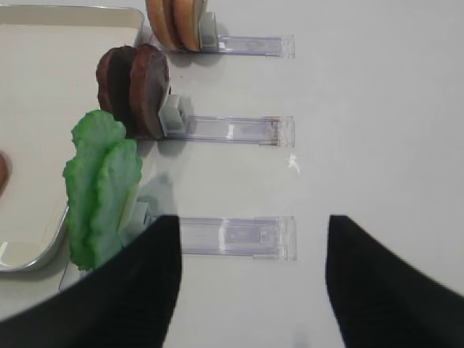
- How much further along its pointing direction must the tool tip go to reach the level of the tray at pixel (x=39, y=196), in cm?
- 23.1 cm
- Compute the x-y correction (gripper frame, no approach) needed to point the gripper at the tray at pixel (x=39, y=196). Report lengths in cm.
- left 20.5 cm, down 10.1 cm
